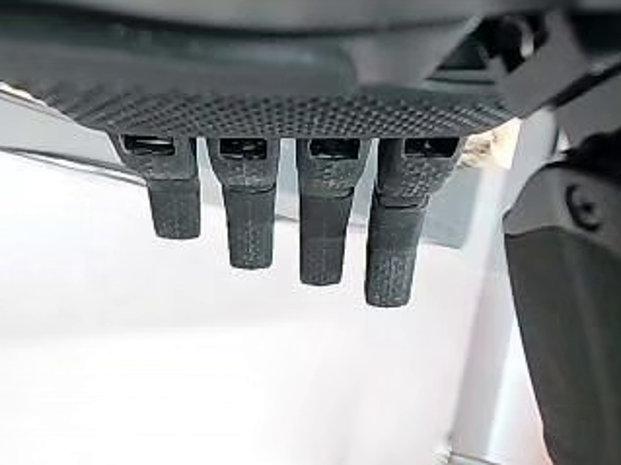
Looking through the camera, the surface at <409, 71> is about 64 mm away.
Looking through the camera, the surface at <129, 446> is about 1013 mm away.
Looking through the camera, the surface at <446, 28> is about 57 mm away.
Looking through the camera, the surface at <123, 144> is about 116 mm away.
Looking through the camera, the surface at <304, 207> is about 153 mm away.
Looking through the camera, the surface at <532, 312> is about 82 mm away.
